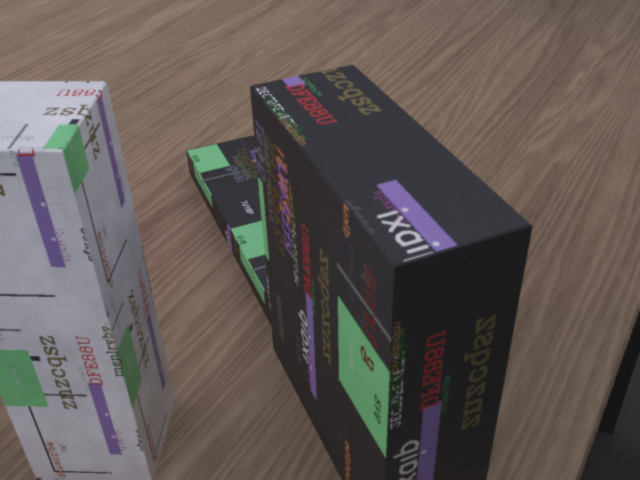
The camera is separated from the box at 384,279 by 287 mm.
In this photo, of the point at 388,137 and the point at 481,282, the more distant one is the point at 388,137.
Of the point at 293,392 and the point at 474,202, the one nearer the lens is the point at 474,202.
Relative to the camera, the point at 475,344 sits at a depth of 321 mm.
Out of the point at 387,446 and the point at 517,29, the one further from the camera is the point at 517,29.
